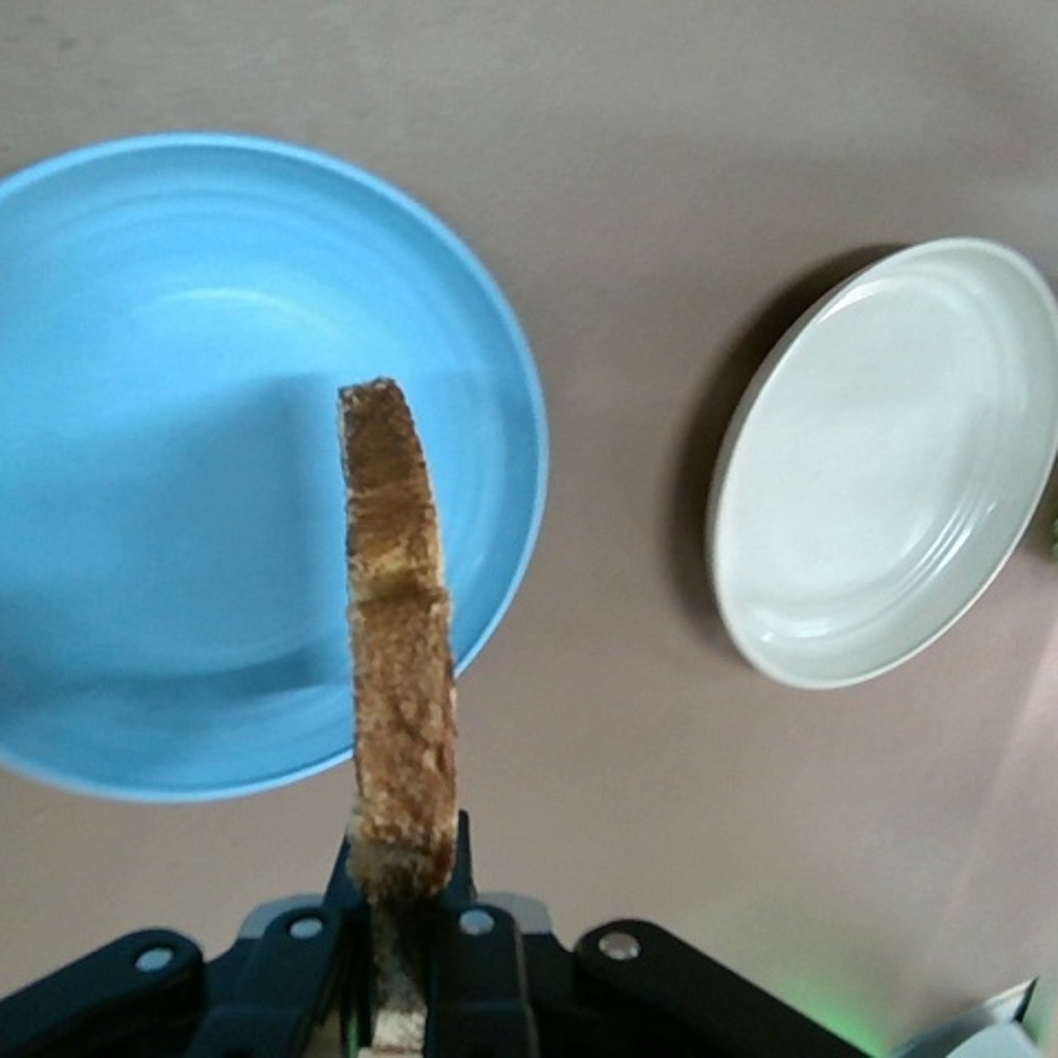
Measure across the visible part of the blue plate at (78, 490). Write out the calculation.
Actual size ≈ 19.2 cm
Edge pixels: (179, 135), (179, 799)
Size in pixels = 799 - 135 = 664 px
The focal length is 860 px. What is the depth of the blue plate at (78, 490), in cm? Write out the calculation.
Distance from the camera = focal length × actual size / size in pixels = 860 × 19.2 / 664 = 24.9 cm
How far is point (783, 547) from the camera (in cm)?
37.8
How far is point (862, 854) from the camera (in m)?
0.517
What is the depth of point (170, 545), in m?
0.259
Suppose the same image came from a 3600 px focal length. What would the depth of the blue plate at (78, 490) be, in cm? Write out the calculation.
Distance from the camera = focal length × actual size / size in pixels = 3600 × 19.2 / 664 = 104.1 cm
